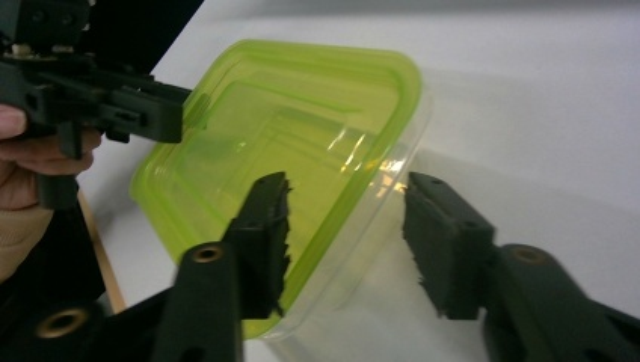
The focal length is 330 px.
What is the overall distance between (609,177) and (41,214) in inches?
14.37

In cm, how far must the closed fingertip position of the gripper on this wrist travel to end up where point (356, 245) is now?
4.4

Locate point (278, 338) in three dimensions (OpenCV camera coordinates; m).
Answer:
(-0.019, 0.073, 0.152)

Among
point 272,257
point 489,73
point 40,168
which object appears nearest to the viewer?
point 272,257

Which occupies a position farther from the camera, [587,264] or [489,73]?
[489,73]

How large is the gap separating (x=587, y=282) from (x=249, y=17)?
0.34 metres

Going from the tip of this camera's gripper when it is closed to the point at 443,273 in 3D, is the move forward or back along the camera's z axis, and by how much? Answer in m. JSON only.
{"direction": "back", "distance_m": 0.035}

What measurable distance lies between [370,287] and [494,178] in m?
0.07

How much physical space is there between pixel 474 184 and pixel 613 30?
7.8 centimetres

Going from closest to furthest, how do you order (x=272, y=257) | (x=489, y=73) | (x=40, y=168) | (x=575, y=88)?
(x=272, y=257), (x=575, y=88), (x=489, y=73), (x=40, y=168)

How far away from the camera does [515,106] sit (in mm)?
134

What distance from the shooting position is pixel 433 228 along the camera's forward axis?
0.08m

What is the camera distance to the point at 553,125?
12.3 cm

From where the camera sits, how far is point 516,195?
0.12 m

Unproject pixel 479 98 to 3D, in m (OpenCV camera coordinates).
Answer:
(0.071, -0.036, 0.145)

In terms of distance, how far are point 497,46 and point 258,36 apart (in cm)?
21.3

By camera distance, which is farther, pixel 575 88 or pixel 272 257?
pixel 575 88

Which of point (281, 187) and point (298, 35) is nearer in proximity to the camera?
point (281, 187)

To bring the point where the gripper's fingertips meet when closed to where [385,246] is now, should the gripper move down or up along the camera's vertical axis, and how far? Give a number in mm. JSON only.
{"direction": "down", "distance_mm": 22}

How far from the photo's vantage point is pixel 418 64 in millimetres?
175

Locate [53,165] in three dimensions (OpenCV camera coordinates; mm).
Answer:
(-189, -11, 232)

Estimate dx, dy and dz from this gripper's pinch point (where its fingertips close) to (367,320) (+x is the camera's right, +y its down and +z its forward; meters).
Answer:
(0.011, 0.050, 0.020)

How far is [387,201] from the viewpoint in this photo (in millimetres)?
149

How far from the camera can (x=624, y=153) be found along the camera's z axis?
0.11m

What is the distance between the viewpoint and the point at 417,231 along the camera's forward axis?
92 mm

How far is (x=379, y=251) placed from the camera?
14.1 cm
